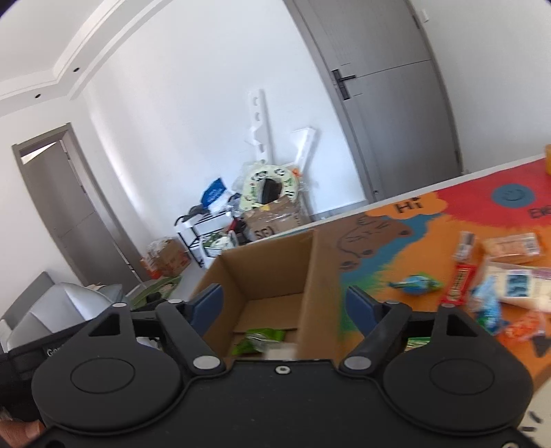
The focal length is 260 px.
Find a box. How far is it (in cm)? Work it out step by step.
Pixel: (282, 215)
Edge pixels: (250, 228), (302, 206)
Size in the image = √((302 − 250)² + (228 − 206)²) = 56 px
Real size ≈ 40.8 cm
Depth = focal length × real size / size in the image = 260 × 40.8 / 56 = 189.4 cm
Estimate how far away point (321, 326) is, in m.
0.224
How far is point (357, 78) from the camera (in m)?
1.509
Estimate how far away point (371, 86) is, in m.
1.516
